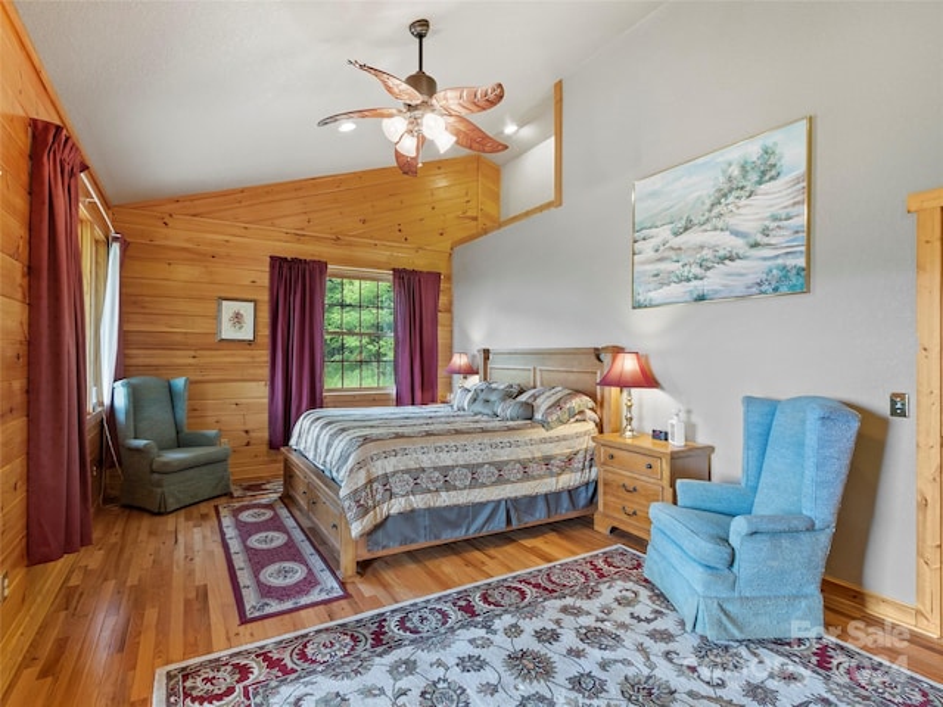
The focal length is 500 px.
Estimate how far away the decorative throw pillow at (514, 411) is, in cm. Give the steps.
Edge pixels: (496, 410), (533, 410)
Physical size ≈ 28.6 cm
Size in the image = 533 - 496 = 37 px
Depth = focal length · physical size / size in the image = 500 · 28.6 / 37 = 386.5 cm
